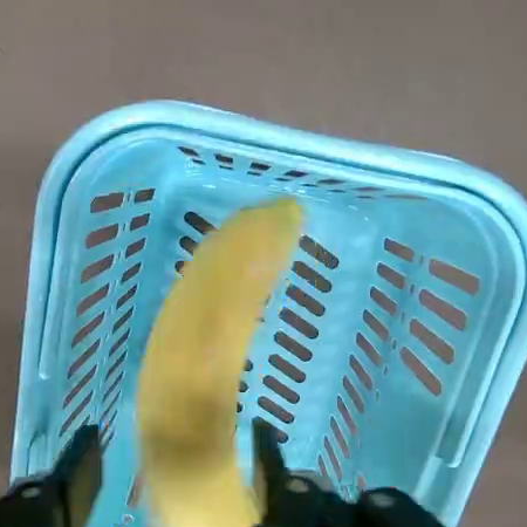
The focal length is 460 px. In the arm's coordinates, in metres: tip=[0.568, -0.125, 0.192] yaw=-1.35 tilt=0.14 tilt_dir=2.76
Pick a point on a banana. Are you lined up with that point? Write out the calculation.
Banana: at (204, 507)
Spot straight below the gripper: (184, 418)
Error right in the image ≈ 0.008 m
Error up in the image ≈ -0.026 m
Image right, in the arm's axes = (cos(yaw), sin(yaw)) = (cos(-1.35), sin(-1.35)) = (0.219, -0.976)
Image up, in the arm's axes = (-sin(yaw), cos(yaw)) = (0.976, 0.219)
Move = error right × image right + error up × image up = 0.008 × (0.219, -0.976) + (-0.026) × (0.976, 0.219) = (-0.024, -0.014) m
Goal = tip + move = (0.568, -0.125) + (-0.024, -0.014) = (0.544, -0.139) m
Length of the move = √((-0.024)² + (-0.014)²) = 0.028 m
Lined up (within 0.02 m)? 0.028 ≥ 0.02, so no
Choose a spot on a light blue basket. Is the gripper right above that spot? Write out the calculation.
Light blue basket: at (394, 341)
Spot straight below the gripper: (184, 418)
Error right in the image ≈ 0.109 m
Error up in the image ≈ -0.005 m, ignoring height (the point only appears above the landing spot because of the viewpoint)
Image right, in the arm's axes = (cos(yaw), sin(yaw)) = (cos(-1.35), sin(-1.35)) = (0.219, -0.976)
Image up, in the arm's axes = (-sin(yaw), cos(yaw)) = (0.976, 0.219)
Move = error right × image right + error up × image up = 0.109 × (0.219, -0.976) + (-0.005) × (0.976, 0.219) = (0.019, -0.107) m
Goal = tip + move = (0.568, -0.125) + (0.019, -0.107) = (0.587, -0.232) m
Length of the move = √(0.019² + (-0.107)²) = 0.109 m
Lined up (within 0.02 m)? 0.109 ≥ 0.02, so no
